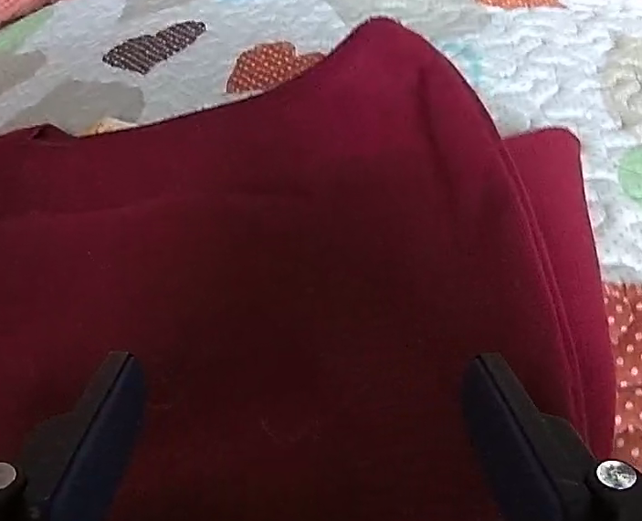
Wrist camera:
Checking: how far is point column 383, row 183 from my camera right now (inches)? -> 7.1
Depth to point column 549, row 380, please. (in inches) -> 5.0
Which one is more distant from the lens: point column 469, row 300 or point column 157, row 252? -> point column 157, row 252
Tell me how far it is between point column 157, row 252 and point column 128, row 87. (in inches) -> 6.9
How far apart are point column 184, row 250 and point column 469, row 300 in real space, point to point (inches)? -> 3.4
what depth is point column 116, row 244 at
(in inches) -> 7.0
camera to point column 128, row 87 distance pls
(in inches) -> 12.0
